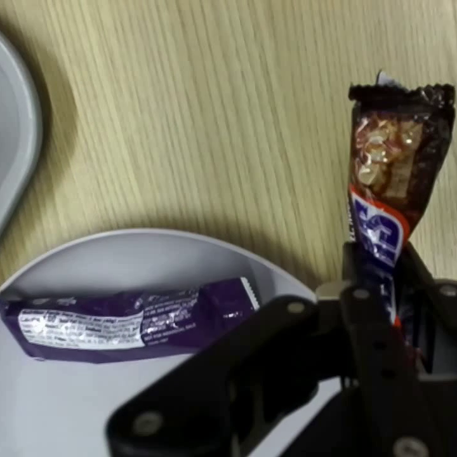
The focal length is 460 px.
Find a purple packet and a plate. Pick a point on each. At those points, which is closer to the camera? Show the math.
Purple packet: pixel (128, 325), depth ~ 23.5 cm
Plate: pixel (35, 407), depth ~ 28.4 cm
Comparison: 23.5 < 28.4
Closer: purple packet
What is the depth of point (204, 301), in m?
0.226
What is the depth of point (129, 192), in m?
0.255
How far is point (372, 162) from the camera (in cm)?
14.2
